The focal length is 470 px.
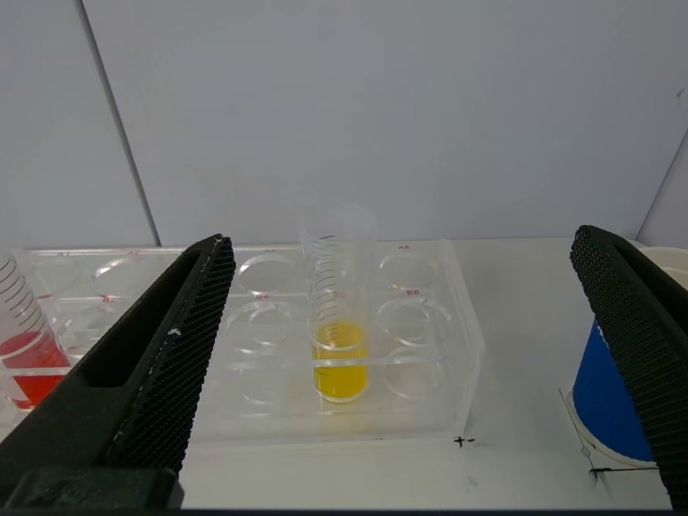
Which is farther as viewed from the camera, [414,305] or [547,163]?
[547,163]

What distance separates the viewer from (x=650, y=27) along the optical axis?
28.2 cm

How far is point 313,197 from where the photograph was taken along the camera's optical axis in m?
0.354

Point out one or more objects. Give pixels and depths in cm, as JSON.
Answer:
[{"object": "white table", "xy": [521, 459], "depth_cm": 23.3}]

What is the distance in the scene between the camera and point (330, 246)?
21.1cm

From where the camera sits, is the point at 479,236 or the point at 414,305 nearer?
the point at 414,305

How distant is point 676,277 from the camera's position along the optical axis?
21.8 cm

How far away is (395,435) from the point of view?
0.245 meters

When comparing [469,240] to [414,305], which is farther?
[469,240]

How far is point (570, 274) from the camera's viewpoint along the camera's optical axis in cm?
34.4

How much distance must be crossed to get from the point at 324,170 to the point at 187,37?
0.390 ft

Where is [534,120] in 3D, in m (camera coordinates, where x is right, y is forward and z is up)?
(0.133, 0.319, 0.096)

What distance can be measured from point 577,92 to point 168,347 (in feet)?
1.043

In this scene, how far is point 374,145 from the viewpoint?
12.94 inches

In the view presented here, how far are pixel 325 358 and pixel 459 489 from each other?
9.3 cm

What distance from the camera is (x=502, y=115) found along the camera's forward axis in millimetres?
316

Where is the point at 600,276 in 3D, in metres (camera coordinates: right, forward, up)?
(0.061, 0.108, -0.005)

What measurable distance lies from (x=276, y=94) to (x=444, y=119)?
0.373 feet
